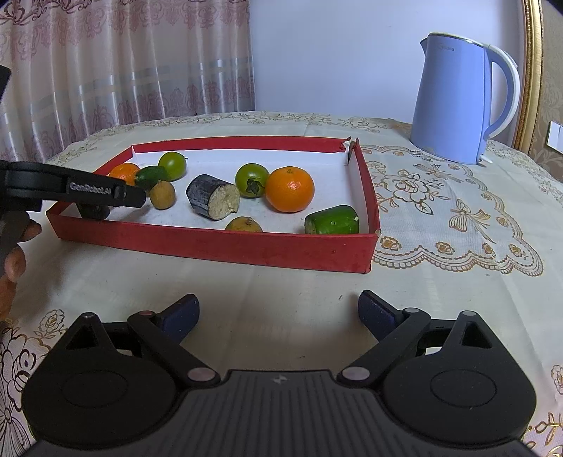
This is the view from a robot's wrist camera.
[request] Give me the range from the camera to the pale blue kettle at (454, 102). Tell me briefly.
[reply] 0.320 m.
[request] distance camera the patterned tablecloth at (440, 211)
Tell me briefly.
[reply] About 0.236 m.
[request] Compute the depth of point (217, 280) in camera coordinates. Tell me briefly.
[reply] Approximately 0.172 m.
[request] what's the real distance the patterned tablecloth at (440, 211) to the curtain at (123, 63)
Tell me briefly.
[reply] Around 1.070 m, point to point.
